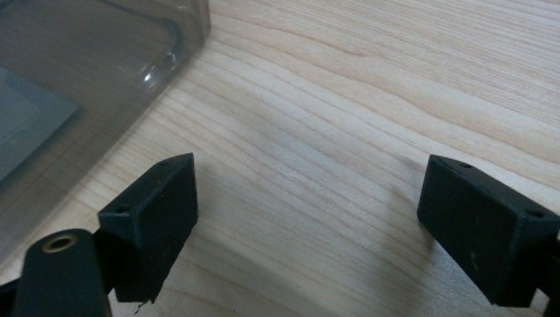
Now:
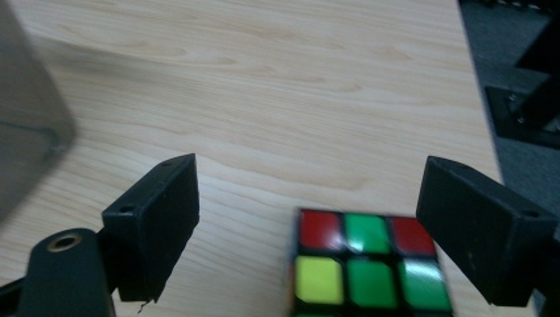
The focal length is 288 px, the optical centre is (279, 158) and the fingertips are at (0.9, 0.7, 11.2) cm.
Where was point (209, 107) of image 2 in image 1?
[391, 21]
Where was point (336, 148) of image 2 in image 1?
out of view
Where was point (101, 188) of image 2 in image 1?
[239, 114]
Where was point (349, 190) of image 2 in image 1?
out of view
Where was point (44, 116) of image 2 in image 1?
[164, 3]
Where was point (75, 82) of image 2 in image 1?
out of view
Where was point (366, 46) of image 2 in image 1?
out of view
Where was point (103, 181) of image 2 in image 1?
[243, 105]
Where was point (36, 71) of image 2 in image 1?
out of view
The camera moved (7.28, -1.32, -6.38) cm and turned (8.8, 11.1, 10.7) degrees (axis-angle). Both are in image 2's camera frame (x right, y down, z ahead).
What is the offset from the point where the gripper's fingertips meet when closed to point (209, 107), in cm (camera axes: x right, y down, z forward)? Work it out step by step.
Same point in image 1: (391, 21)
Lens distortion: small
Without the rotation = (391, 21) rotated by (-8.8, -11.1, -10.7) degrees = (306, 65)
Disparity in x = 306 - 209 = 97 px
Pixels from centre = 306 - 279 = 27 px
Depth = (focal length * move right - pixels from centre * move ahead) / disparity = (288 * 7.28 - 27 * (-6.38)) / 97 = (2096.64 - (-172.26)) / 97 = 2268.9 / 97 = 23.4 cm
Right of the camera = (x - centre x) * depth / focal length = (209 - 279) * 23.4 / 288 = -5.7 cm
Down from the camera = (y - centre y) * depth / focal length = (107 - 158) * 23.4 / 288 = -4.1 cm
Offset = (right, down, depth) - fingertips = (-5.7, -4.1, 23.4) - (0.9, 0.7, 11.2) = (-6.6, -4.8, 12.2) cm
Between the fingers? no
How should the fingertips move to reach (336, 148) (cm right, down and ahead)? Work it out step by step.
Same point in image 1: out of view, so can't triangulate
Depth ~ 21.0 cm
Right of the camera = (x - centre x) * depth / focal length = (336 - 279) * 21.0 / 288 = 4.2 cm
Down from the camera = (y - centre y) * depth / focal length = (148 - 158) * 21.0 / 288 = -0.7 cm
Offset = (right, down, depth) - fingertips = (4.2, -0.7, 21.0) - (0.9, 0.7, 11.2) = (3.3, -1.4, 9.8) cm
Between the fingers? no
